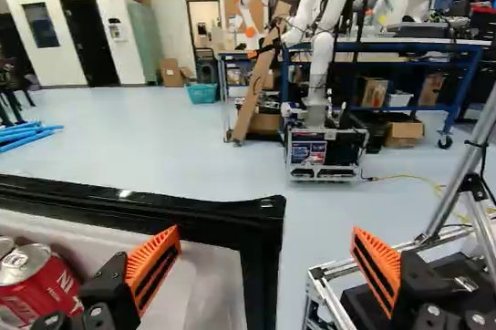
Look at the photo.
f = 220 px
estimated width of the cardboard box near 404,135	26.6 centimeters
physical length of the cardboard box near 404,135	38.1 centimeters
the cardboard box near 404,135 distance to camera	223.8 centimeters
